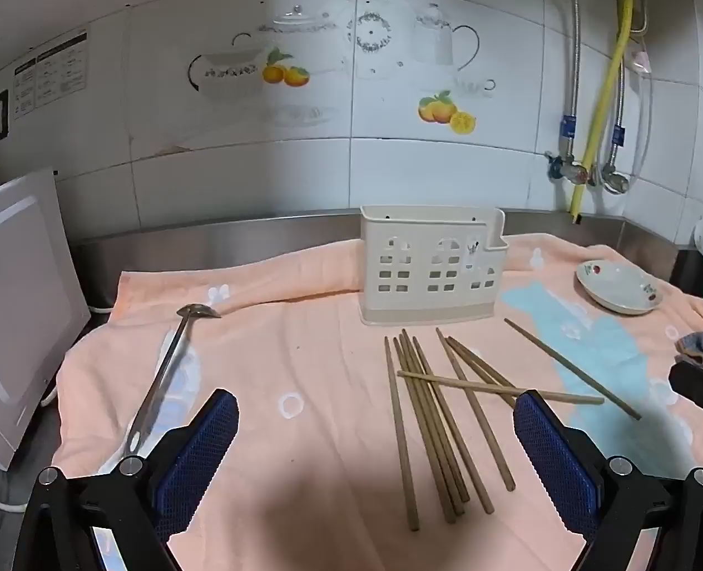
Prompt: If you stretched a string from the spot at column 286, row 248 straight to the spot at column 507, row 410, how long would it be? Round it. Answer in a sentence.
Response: The spot at column 507, row 410 lies at a distance from the spot at column 286, row 248 of about 36 cm.

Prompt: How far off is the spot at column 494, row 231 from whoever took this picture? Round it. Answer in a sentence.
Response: Relative to the camera, the spot at column 494, row 231 sits at a depth of 45 cm.

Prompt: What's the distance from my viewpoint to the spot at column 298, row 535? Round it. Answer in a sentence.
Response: Seen from the camera, the spot at column 298, row 535 lies at a depth of 20 cm.

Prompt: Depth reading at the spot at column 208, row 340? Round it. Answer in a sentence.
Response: The distance between the lens and the spot at column 208, row 340 is 39 cm.

